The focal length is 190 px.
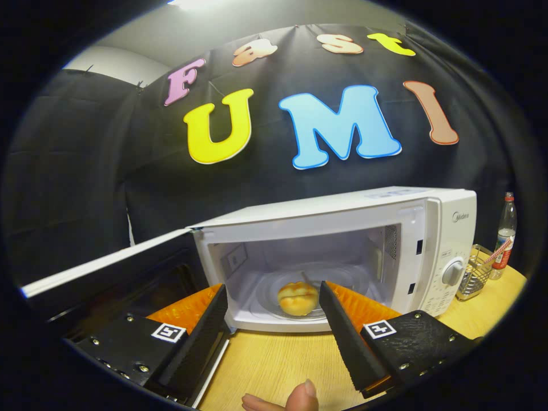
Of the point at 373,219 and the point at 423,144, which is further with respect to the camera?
the point at 423,144

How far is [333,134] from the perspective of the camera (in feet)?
1.60

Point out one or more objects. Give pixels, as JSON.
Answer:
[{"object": "glass plate", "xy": [274, 285]}, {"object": "door", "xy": [108, 268]}, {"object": "microwave", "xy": [359, 240]}, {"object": "food", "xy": [297, 298]}]

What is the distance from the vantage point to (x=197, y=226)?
0.735ft

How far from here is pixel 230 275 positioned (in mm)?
278

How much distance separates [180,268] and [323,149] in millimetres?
488

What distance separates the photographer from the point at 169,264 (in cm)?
16.5

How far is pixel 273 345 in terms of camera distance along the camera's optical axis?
216 millimetres

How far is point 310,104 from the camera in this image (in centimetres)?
50.2

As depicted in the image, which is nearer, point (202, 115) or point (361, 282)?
point (361, 282)

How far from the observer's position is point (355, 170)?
47.9cm

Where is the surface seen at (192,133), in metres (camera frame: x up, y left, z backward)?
(0.325, 0.316, -0.628)

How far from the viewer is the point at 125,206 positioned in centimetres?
73.3

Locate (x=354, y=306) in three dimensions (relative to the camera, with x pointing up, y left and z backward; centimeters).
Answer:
(-7.5, -5.3, -9.6)

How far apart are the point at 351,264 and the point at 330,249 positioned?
2.68 inches

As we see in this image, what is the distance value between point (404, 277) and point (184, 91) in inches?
41.81

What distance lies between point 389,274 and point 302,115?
532 millimetres

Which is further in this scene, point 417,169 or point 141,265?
point 417,169
